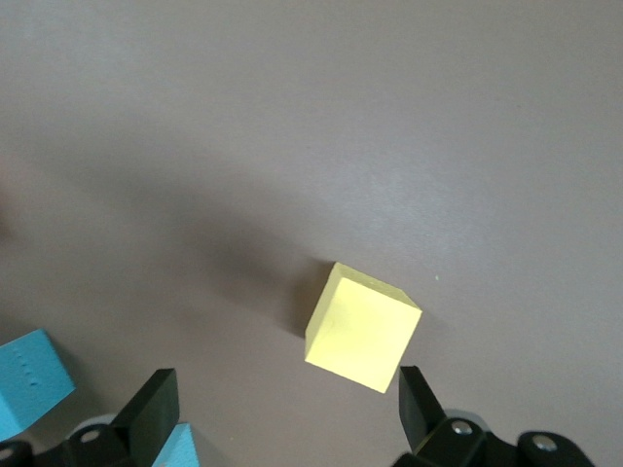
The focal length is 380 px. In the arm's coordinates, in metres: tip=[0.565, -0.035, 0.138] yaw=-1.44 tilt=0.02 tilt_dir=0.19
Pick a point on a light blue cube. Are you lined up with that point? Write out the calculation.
Light blue cube: pixel (35, 381)
Going straight down, the gripper lands at: (298, 292)
Error right in the image ≈ -0.199 m
Error up in the image ≈ -0.059 m
Image right, in the arm's axes = (cos(yaw), sin(yaw)) = (cos(-1.44), sin(-1.44)) = (0.130, -0.991)
Image up, in the arm's axes = (-sin(yaw), cos(yaw)) = (0.991, 0.130)
Move = error right × image right + error up × image up = -0.199 × (0.130, -0.991) + (-0.059) × (0.991, 0.130) = (-0.084, 0.190) m
Target = tip + move = (0.565, -0.035) + (-0.084, 0.190) = (0.481, 0.155) m
Distance to move = √((-0.084)² + 0.190²) = 0.208 m
Lined up (within 0.02 m)? 0.208 ≥ 0.02, so no
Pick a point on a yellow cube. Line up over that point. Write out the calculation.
Yellow cube: pixel (364, 320)
Going straight down, the gripper lands at: (298, 292)
Error right in the image ≈ 0.046 m
Error up in the image ≈ -0.006 m
Image right, in the arm's axes = (cos(yaw), sin(yaw)) = (cos(-1.44), sin(-1.44)) = (0.130, -0.991)
Image up, in the arm's axes = (-sin(yaw), cos(yaw)) = (0.991, 0.130)
Move = error right × image right + error up × image up = 0.046 × (0.130, -0.991) + (-0.006) × (0.991, 0.130) = (0.000, -0.046) m
Target = tip + move = (0.565, -0.035) + (0.000, -0.046) = (0.565, -0.081) m
Distance to move = √(0.000² + (-0.046)²) = 0.046 m
Lined up before moving (within 0.02 m)? 0.046 ≥ 0.02, so no
